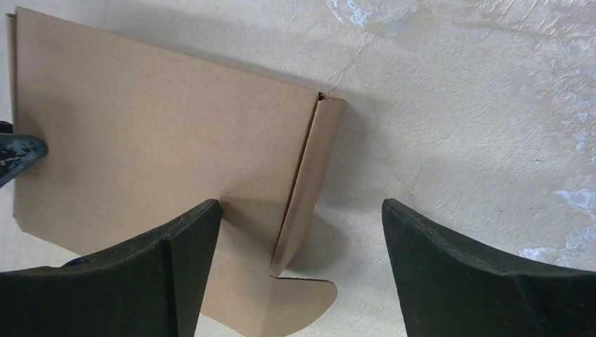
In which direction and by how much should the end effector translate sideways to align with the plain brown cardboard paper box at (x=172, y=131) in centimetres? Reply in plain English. For the plain brown cardboard paper box at (x=172, y=131): 6.3 cm to the left.
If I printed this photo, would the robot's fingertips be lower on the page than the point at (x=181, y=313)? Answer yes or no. No.
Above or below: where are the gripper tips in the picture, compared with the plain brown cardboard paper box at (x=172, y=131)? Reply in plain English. The gripper tips appear below the plain brown cardboard paper box at (x=172, y=131) in the picture.
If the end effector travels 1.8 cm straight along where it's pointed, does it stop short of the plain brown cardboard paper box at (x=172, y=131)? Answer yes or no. yes
